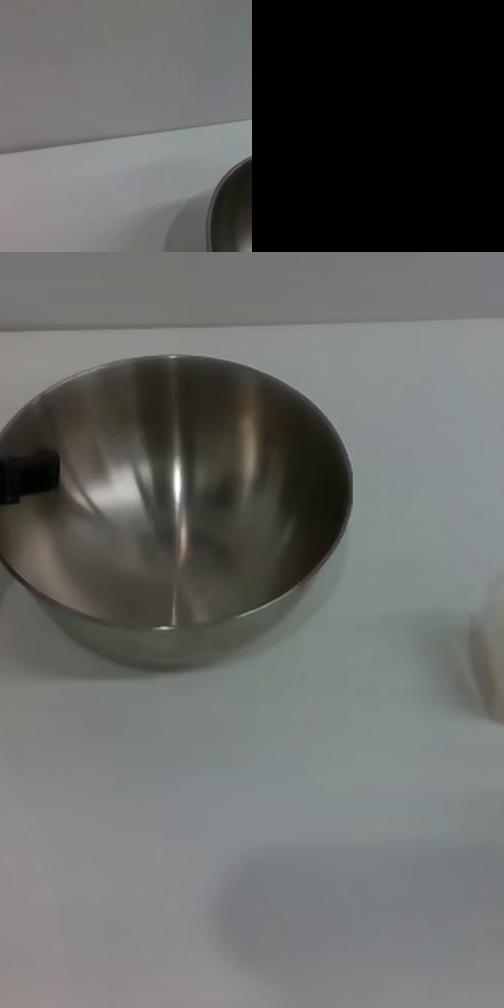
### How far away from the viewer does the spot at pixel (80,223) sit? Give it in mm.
303 millimeters

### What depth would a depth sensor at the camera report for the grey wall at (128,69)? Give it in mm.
336 millimeters

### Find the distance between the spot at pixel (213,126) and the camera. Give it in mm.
429 millimeters

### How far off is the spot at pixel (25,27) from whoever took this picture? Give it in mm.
276 millimeters

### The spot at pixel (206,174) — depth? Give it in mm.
359 millimeters

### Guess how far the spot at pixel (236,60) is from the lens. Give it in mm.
365 millimeters

